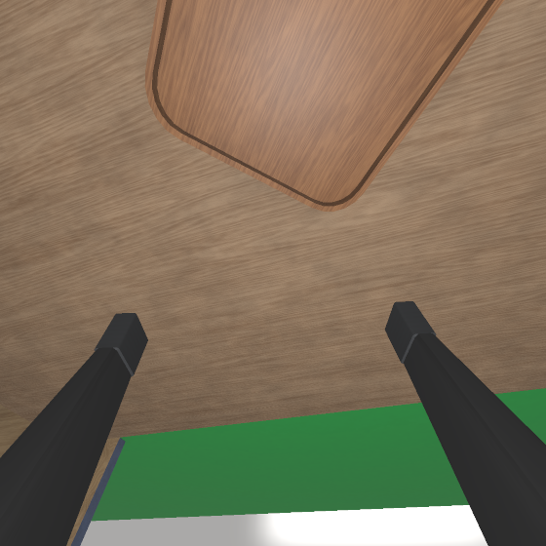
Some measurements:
the tray near 304,83 → pixel 14,60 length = 0.294 meters
pixel 67,11 → pixel 449,12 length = 0.346 meters
pixel 141,100 → pixel 97,229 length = 0.189 meters
